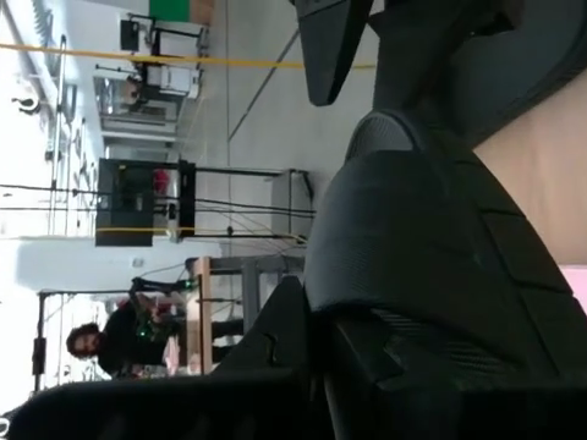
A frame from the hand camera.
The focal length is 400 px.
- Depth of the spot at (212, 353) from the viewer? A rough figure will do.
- 250 centimeters.
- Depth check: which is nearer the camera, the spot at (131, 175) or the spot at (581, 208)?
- The spot at (581, 208).
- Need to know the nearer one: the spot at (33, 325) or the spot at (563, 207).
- The spot at (563, 207).
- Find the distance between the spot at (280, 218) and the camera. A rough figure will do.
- 323 centimeters.
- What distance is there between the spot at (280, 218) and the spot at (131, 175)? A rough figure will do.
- 120 centimeters.
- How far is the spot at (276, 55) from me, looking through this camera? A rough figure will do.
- 371 centimeters.
